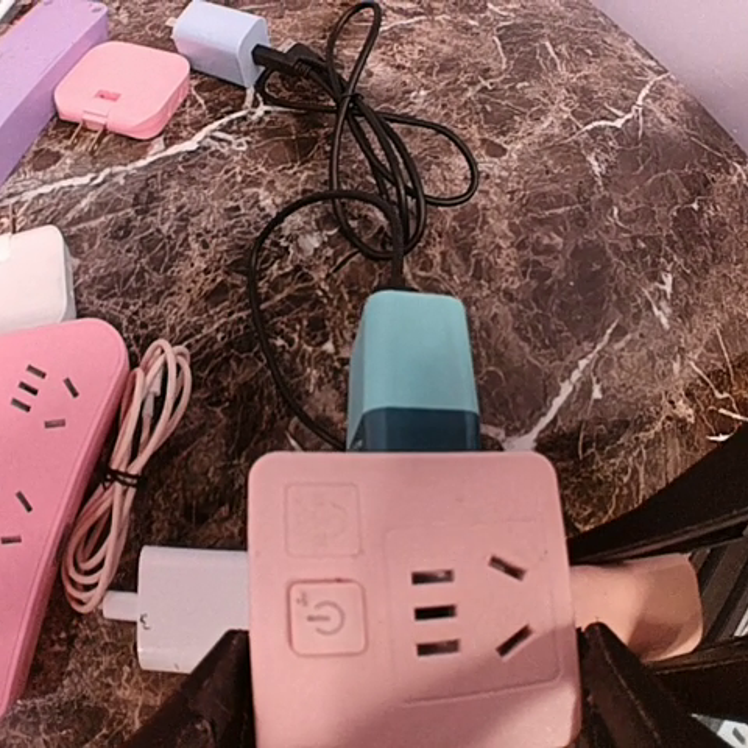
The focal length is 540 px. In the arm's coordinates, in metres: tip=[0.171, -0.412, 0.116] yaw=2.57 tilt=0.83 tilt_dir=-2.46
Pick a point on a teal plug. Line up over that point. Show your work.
Teal plug: pixel (412, 388)
Going straight down, the gripper lands at: (423, 659)
Offset right in the picture ≈ 0.001 m
Offset up in the picture ≈ 0.058 m
Picture right, in the arm's axes = (cos(yaw), sin(yaw)) = (cos(2.57), sin(2.57)) = (-0.841, 0.541)
Picture up, in the arm's axes = (-sin(yaw), cos(yaw)) = (-0.541, -0.841)
Move = offset right * picture right + offset up * picture up = 0.001 * (-0.841, 0.541) + 0.058 * (-0.541, -0.841) = (-0.032, -0.048) m
Target = tip + move = (0.171, -0.412) + (-0.032, -0.048) = (0.139, -0.460) m
Length of the move = sqrt((-0.032)^2 + (-0.048)^2) = 0.058 m
Lined up before moving (within 0.02 m)? 0.058 >= 0.02, so no
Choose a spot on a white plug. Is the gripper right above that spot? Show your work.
White plug: pixel (194, 592)
Going straight down, the gripper lands at: (423, 659)
Offset right in the picture ≈ -0.050 m
Offset up in the picture ≈ 0.009 m
Picture right, in the arm's axes = (cos(yaw), sin(yaw)) = (cos(2.57), sin(2.57)) = (-0.841, 0.541)
Picture up, in the arm's axes = (-sin(yaw), cos(yaw)) = (-0.541, -0.841)
Move = offset right * picture right + offset up * picture up = -0.050 * (-0.841, 0.541) + 0.009 * (-0.541, -0.841) = (0.037, -0.035) m
Target = tip + move = (0.171, -0.412) + (0.037, -0.035) = (0.208, -0.447) m
Length of the move = sqrt(0.037^2 + (-0.035)^2) = 0.051 m
Lined up (within 0.02 m)? 0.051 >= 0.02, so no
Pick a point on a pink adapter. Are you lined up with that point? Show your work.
Pink adapter: pixel (21, 404)
Going straight down, the gripper lands at: (423, 659)
Offset right in the picture ≈ -0.114 m
Offset up in the picture ≈ 0.062 m
Picture right, in the arm's axes = (cos(yaw), sin(yaw)) = (cos(2.57), sin(2.57)) = (-0.841, 0.541)
Picture up, in the arm's axes = (-sin(yaw), cos(yaw)) = (-0.541, -0.841)
Move = offset right * picture right + offset up * picture up = -0.114 * (-0.841, 0.541) + 0.062 * (-0.541, -0.841) = (0.062, -0.114) m
Target = tip + move = (0.171, -0.412) + (0.062, -0.114) = (0.233, -0.526) m
Length of the move = sqrt(0.062^2 + (-0.114)^2) = 0.130 m
Lined up (within 0.02 m)? 0.130 >= 0.02, so no
